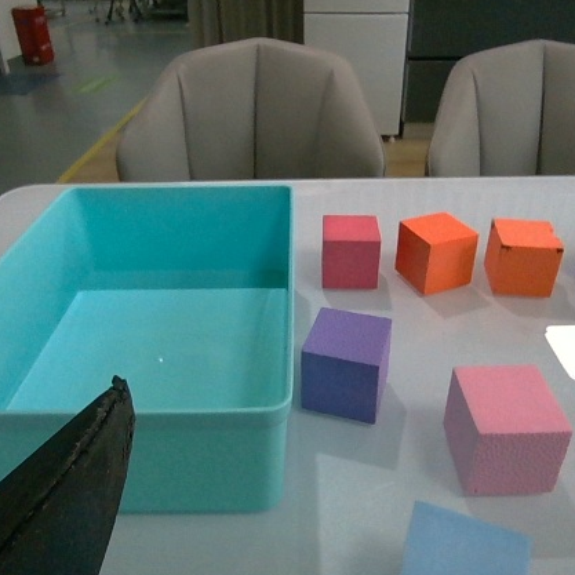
Prompt: Which image direction, right or left, takes a centred tool toward the turquoise bin @ column 156, row 287?
Response: left

Prompt: Where should a robot be, right or left of the turquoise bin @ column 156, row 287, to pull it away from the side edge of the picture it's nearest?
Response: right

